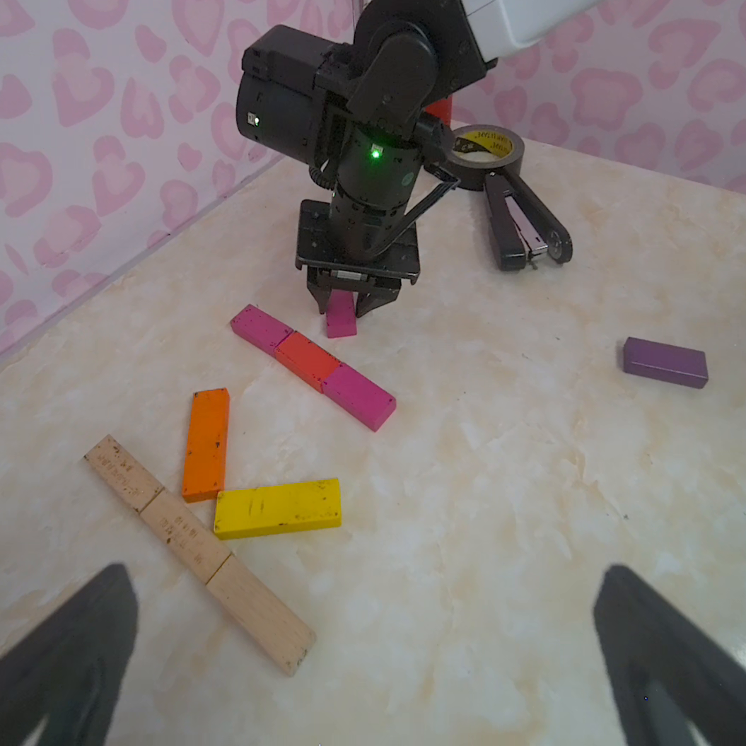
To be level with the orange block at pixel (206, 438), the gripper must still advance 24.0 cm.
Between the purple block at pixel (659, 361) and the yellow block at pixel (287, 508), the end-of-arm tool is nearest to the yellow block.
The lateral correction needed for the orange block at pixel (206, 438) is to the left.
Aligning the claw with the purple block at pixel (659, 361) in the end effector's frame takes 24.6 cm right and 12.1 cm down.
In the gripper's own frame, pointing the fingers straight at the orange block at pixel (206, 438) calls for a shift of 12.8 cm left and 16.6 cm down.
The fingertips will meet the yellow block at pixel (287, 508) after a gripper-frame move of 5.6 cm left, 18.1 cm down and 18.5 cm forward.
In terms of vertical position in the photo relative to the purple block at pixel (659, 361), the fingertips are further down.
